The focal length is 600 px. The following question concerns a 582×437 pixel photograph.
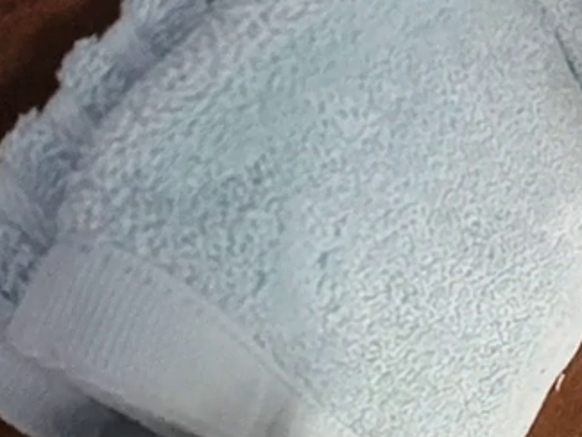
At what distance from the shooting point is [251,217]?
98mm

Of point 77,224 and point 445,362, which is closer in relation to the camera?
point 77,224

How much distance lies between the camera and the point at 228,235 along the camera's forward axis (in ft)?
0.313

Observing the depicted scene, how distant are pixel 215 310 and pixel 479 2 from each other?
8.4cm

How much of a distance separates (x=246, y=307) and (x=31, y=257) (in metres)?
0.036

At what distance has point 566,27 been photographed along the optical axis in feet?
0.432

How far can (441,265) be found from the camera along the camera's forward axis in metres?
0.127

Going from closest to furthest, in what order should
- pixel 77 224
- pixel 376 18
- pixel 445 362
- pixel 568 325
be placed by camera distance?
pixel 77 224, pixel 376 18, pixel 445 362, pixel 568 325

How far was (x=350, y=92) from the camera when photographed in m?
0.106

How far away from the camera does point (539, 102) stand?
13.5cm

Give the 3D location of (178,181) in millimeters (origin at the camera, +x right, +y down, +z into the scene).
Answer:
(-17, -5, 88)

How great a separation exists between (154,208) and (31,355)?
0.093ft

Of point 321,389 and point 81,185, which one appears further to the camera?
point 321,389

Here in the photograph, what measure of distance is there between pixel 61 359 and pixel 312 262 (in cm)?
4.7

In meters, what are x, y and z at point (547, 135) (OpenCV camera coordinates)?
(0.063, -0.020, 0.138)

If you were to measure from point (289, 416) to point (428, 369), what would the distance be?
0.126 ft

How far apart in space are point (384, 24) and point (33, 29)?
2.43 inches

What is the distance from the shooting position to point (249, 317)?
100mm

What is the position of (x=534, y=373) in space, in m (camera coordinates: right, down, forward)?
(0.067, 0.043, 0.154)

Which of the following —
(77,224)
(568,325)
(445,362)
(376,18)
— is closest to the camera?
(77,224)

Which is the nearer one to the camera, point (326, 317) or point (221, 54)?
point (221, 54)

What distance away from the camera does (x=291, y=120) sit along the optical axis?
100 millimetres

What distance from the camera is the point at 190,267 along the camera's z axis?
92 millimetres
